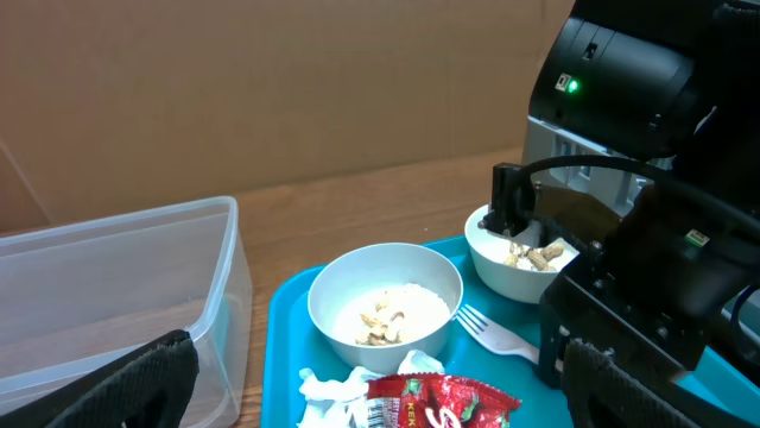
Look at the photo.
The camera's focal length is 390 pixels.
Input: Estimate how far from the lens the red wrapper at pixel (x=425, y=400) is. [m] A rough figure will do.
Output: Approximately 0.19 m.
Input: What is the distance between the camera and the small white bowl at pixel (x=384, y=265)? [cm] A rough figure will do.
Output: It's about 36 cm away.
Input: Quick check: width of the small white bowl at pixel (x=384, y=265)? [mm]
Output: My estimate is 117 mm.
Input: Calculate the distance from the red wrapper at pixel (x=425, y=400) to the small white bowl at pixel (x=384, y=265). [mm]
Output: 172 mm or so.
